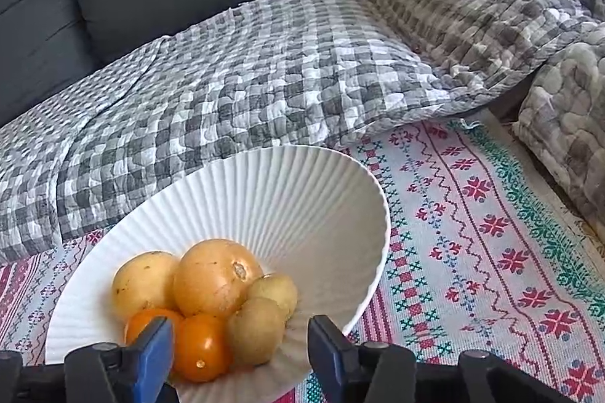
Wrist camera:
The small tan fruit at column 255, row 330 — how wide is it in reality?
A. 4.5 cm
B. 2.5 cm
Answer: B.
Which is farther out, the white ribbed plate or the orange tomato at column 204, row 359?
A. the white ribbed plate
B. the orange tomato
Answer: A.
